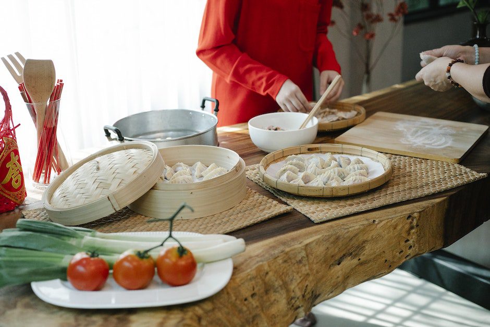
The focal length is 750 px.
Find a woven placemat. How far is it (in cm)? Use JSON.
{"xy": [203, 226], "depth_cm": 127.3}
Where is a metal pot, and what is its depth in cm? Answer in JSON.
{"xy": [169, 126], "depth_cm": 162.3}
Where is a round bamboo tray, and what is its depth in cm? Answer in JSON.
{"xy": [325, 189], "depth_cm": 133.0}
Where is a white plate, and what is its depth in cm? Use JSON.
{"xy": [138, 297], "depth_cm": 106.4}
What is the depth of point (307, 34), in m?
1.989
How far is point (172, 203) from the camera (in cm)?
129.0
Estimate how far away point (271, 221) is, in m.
1.292
